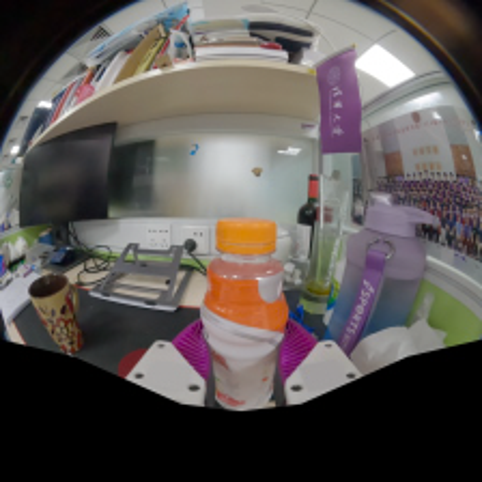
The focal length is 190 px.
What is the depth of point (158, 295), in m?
0.36
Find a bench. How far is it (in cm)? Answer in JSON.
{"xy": [130, 317], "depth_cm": 27.6}
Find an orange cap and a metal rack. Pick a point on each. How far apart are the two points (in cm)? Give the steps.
Orange cap: pixel (246, 237), depth ≈ 9.4 cm
Metal rack: pixel (136, 280), depth ≈ 42.6 cm
Gap across the image ≈ 29.7 cm
Depth gap = 42.6 - 9.4 = 33.2 cm
Total distance = √(gap across the image² + depth gap²) = √(29.7² + 33.2²) = 44.5 cm
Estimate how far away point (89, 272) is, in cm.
41.4
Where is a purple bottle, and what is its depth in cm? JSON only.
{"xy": [379, 270], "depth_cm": 12.8}
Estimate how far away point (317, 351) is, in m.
0.08
